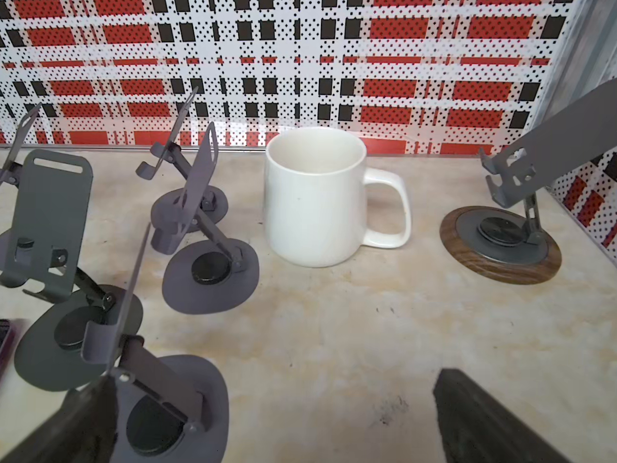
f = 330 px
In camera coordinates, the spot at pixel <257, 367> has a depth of 8.8 in.
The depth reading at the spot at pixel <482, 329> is 9.9 in.
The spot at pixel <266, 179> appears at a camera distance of 10.3 in.
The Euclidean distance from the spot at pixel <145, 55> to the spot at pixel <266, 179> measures 13.0 in.
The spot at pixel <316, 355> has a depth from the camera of 9.1 in.
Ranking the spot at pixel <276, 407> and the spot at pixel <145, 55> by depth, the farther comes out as the spot at pixel <145, 55>.
